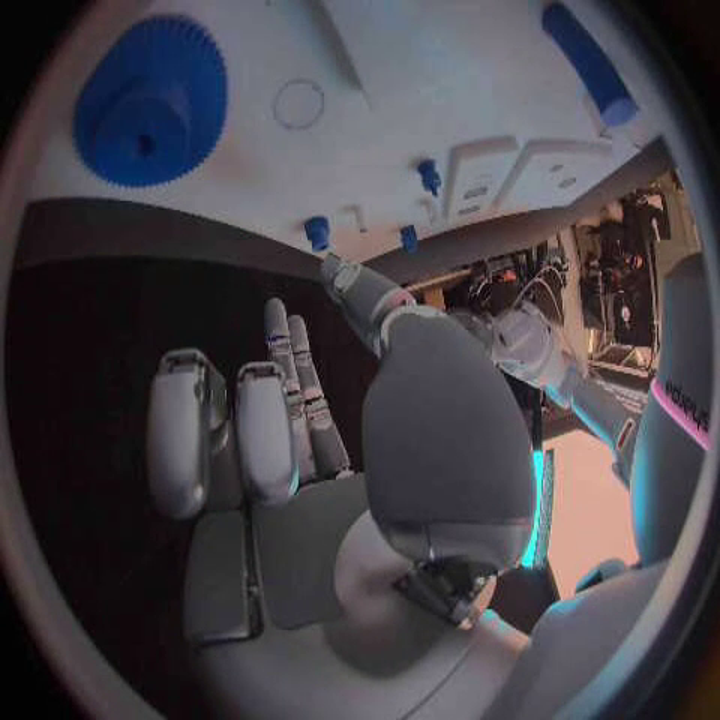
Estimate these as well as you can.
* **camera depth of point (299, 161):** 9.6 centimetres
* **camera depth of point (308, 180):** 11.5 centimetres
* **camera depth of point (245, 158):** 7.8 centimetres
